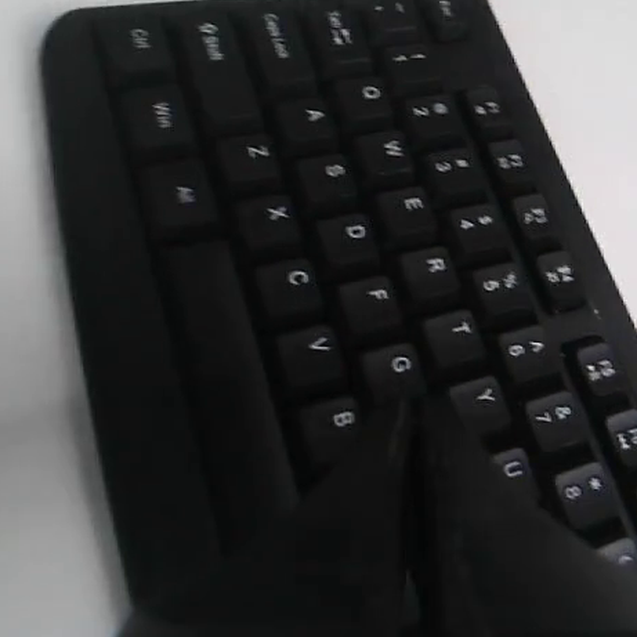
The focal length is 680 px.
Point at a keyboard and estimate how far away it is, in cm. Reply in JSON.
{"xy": [321, 221], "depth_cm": 18.4}
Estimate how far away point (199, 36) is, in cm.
19.5
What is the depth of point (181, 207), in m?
0.176
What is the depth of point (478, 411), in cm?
17.6
